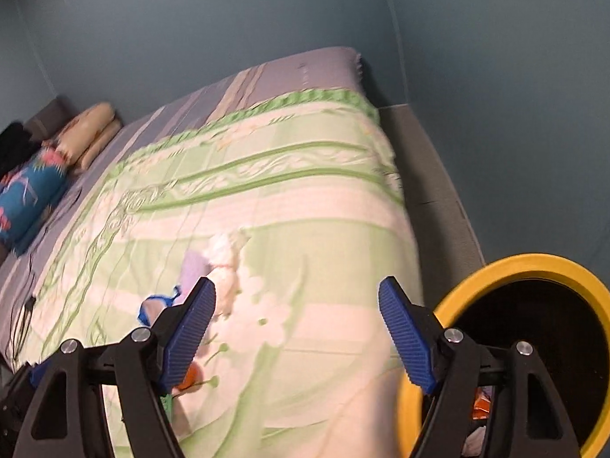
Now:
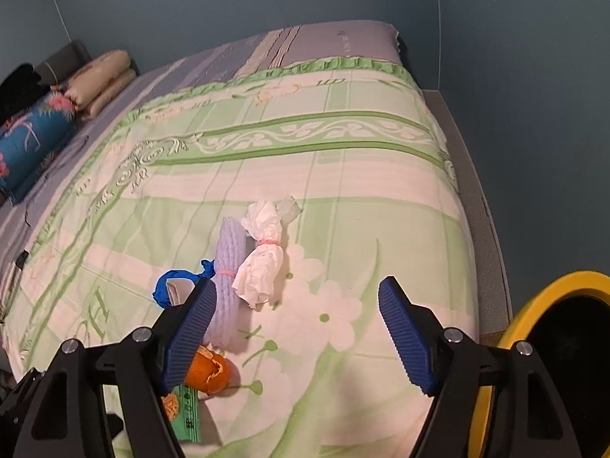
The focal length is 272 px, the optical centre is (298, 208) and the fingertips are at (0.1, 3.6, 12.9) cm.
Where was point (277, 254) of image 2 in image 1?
[227, 275]
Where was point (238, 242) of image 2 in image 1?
[199, 268]
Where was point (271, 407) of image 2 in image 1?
[225, 397]
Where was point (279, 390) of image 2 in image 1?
[230, 383]
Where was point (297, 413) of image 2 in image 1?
[243, 400]
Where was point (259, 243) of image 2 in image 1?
[213, 268]
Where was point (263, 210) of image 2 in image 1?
[218, 241]
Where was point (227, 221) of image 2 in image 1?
[189, 253]
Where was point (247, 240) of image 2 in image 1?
[206, 266]
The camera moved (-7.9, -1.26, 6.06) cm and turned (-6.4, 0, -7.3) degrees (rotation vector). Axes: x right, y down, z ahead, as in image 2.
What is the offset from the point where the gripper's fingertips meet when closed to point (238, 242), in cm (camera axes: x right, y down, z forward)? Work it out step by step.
Same point in image 1: (199, 268)
Lens distortion: too large to triangulate
Depth ≈ 29.9 cm
Right of the camera = (x − centre x) × depth / focal length = (238 − 298) × 29.9 / 272 = -6.6 cm
Down from the camera = (y − centre y) × depth / focal length = (242 − 208) × 29.9 / 272 = 3.7 cm
Offset = (right, down, depth) − fingertips = (-6.6, 3.7, 29.9) − (0.1, 3.6, 12.9) = (-6.7, 0.1, 17.0) cm
Between the fingers? no
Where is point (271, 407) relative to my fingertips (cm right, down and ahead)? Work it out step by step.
Same point in image 1: (225, 397)
Lens distortion: noticeable, but triangulation still works here
With the camera's turn undone = (225, 397) rotated by (6.4, 0, 7.3) degrees = (210, 345)
Parallax in y = 345 − 407 = -62 px
Pixels from centre = 345 − 208 = 137 px
Depth = (focal length × move down − pixels from centre × move ahead) / parallax = (272 × (-1.26) − 137 × 6.06) / (-62) = (-342.72 − 830.22) / (-62) = -1172.94 / (-62) = 18.9 cm
Right of the camera ≈ -2.3 cm
Down from the camera ≈ 17.3 cm
Offset = (right, down, depth) − fingertips = (-2.3, 17.3, 18.9) − (0.1, 3.6, 12.9) = (-2.4, 13.7, 6.0) cm
Between the fingers? no
